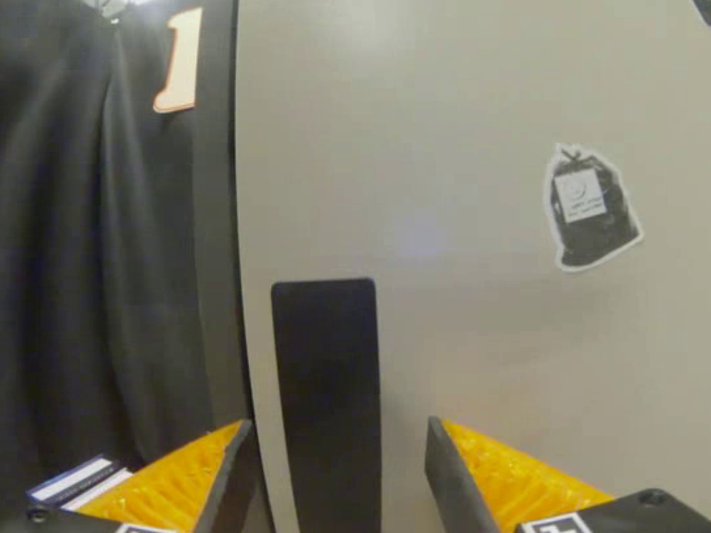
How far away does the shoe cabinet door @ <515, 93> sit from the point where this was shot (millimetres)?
around 137 millimetres
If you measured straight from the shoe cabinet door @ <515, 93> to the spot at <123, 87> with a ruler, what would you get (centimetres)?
around 81.9 centimetres
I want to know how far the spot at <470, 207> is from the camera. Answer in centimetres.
around 14.0 centimetres
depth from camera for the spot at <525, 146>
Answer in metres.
around 0.138 metres
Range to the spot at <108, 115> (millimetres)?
around 690 millimetres
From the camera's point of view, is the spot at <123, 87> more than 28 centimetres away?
yes
